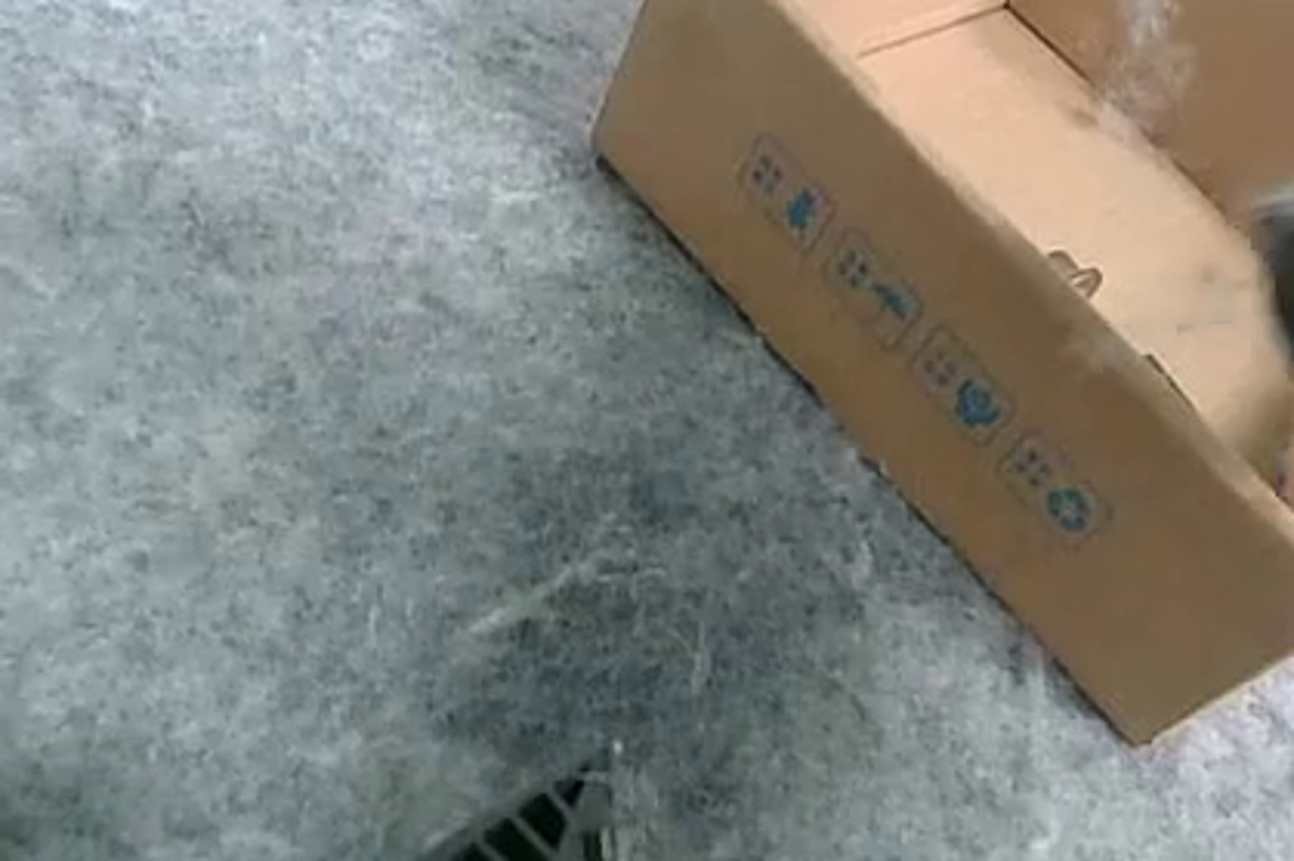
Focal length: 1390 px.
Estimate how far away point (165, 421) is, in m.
0.201
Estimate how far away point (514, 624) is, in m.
0.205
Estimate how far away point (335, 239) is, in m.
0.232
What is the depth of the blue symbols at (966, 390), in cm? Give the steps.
Real size ≈ 1.8 cm
Opposite edges: (925, 349), (1001, 425)
Size in the image = √((1001 − 925)² + (425 − 349)²) = 107 px
Depth = focal length × real size / size in the image = 1390 × 1.8 / 107 = 23.4 cm
